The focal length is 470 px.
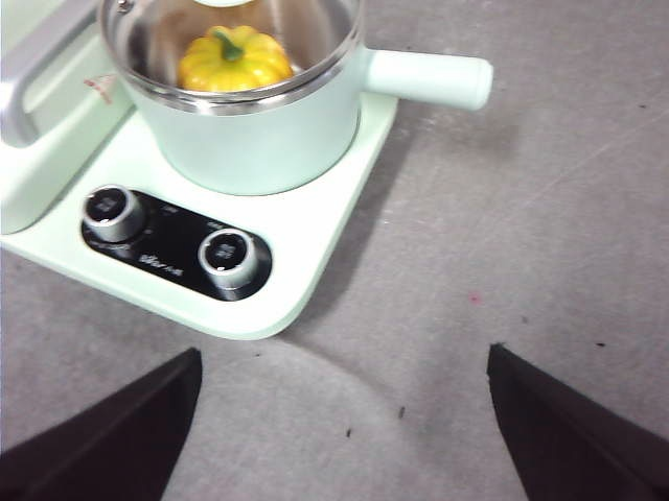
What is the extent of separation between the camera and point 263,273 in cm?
29.7

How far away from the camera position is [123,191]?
0.998ft

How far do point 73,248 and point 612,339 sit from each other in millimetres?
372

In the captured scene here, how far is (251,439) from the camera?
0.306 metres

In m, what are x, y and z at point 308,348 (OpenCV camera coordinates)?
(-0.024, 0.071, 0.335)

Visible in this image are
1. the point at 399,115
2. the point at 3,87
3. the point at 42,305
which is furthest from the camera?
the point at 399,115

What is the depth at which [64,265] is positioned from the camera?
303 millimetres

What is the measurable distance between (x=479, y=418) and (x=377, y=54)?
0.246m

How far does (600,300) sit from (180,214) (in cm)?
30.9

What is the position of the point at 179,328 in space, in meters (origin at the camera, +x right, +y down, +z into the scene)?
(-0.118, 0.057, 0.340)

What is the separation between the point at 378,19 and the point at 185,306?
377mm

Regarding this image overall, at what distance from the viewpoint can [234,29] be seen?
1.099ft

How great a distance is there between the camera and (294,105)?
0.869 feet

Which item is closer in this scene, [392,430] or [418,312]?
[392,430]

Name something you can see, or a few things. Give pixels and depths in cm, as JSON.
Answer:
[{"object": "steamer", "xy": [262, 137], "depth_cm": 27.8}, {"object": "pumpkin", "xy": [232, 62], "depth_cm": 31.8}]

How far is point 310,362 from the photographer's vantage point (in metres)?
0.330

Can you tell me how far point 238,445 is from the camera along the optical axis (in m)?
0.305

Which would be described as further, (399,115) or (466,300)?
(399,115)
